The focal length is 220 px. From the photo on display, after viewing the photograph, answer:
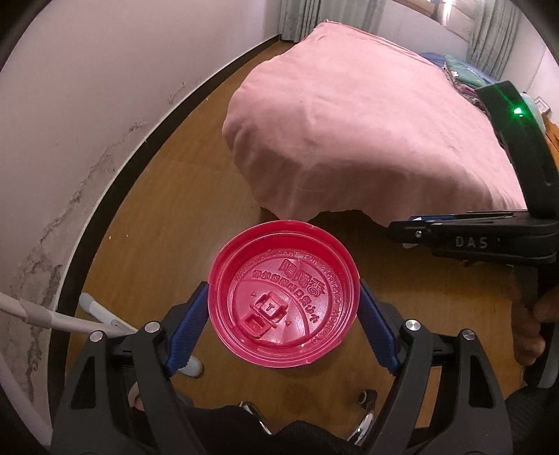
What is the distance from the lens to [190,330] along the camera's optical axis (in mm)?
80

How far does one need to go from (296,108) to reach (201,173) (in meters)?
0.547

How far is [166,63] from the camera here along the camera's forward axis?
25.03 inches

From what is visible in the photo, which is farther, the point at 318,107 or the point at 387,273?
the point at 387,273

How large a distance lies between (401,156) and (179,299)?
0.650 meters

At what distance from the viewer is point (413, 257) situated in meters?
0.684

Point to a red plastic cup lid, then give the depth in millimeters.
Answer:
(284, 294), 107 millimeters

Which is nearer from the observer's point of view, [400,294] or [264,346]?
[264,346]

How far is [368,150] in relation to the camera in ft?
1.065

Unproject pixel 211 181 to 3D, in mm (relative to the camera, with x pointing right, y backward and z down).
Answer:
(-255, -765, -172)

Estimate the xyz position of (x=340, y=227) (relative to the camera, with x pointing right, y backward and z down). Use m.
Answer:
(0.206, -0.717, 0.000)

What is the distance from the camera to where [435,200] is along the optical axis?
37.0cm

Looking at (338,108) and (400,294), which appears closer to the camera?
(338,108)

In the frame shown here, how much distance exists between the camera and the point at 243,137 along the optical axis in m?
0.389

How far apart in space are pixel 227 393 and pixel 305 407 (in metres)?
0.220

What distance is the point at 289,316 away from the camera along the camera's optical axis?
101mm

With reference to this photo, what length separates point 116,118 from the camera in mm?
526

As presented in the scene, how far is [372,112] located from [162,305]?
741 mm
